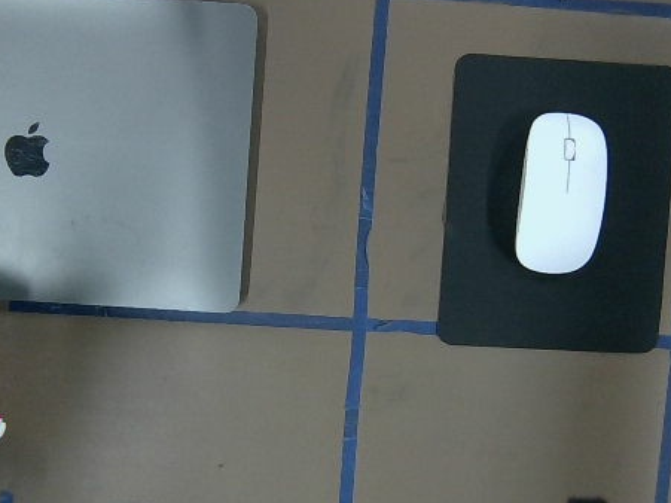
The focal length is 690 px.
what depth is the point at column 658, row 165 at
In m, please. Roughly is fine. 0.52
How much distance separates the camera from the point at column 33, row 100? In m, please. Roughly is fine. 0.47
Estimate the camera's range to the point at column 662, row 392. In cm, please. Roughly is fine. 53
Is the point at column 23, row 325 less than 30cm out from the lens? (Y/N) N
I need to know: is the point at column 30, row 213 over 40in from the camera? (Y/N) N
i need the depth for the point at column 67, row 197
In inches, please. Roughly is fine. 19
